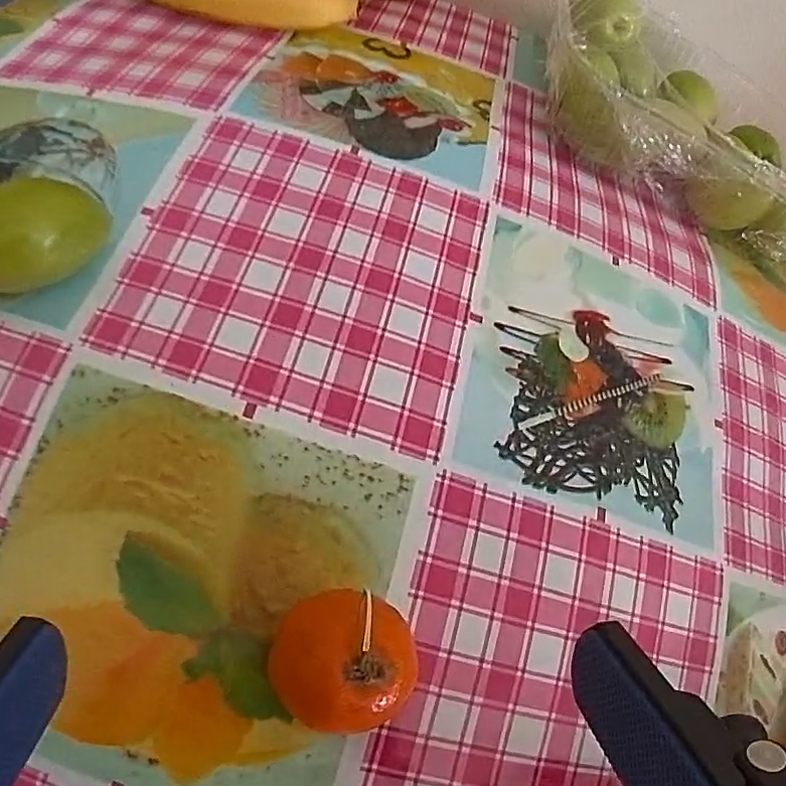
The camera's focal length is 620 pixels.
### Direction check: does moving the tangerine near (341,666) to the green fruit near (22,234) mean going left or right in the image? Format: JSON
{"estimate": "left"}

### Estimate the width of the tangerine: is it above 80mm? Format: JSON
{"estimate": false}

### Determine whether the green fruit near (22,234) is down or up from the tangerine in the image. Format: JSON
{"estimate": "up"}

